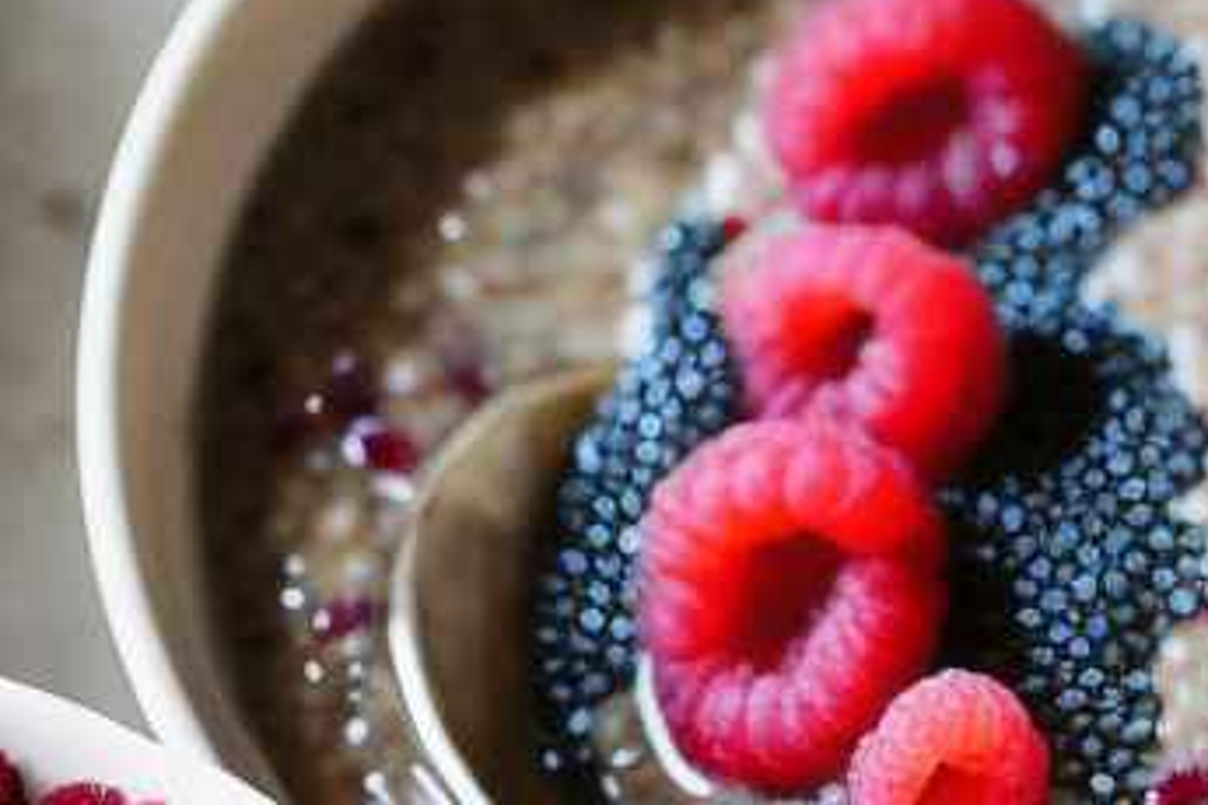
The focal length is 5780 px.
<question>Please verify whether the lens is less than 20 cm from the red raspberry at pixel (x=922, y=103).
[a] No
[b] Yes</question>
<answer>a</answer>
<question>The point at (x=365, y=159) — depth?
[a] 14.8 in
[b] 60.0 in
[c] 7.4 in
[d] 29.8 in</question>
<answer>a</answer>
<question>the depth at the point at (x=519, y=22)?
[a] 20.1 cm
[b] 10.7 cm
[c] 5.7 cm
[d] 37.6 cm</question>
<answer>d</answer>
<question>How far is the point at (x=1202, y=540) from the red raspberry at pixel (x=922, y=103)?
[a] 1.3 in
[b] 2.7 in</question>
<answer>a</answer>
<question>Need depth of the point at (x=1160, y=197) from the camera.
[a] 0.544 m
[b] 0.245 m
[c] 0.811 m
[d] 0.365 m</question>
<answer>d</answer>
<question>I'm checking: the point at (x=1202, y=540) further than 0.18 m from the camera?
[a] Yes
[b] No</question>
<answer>a</answer>
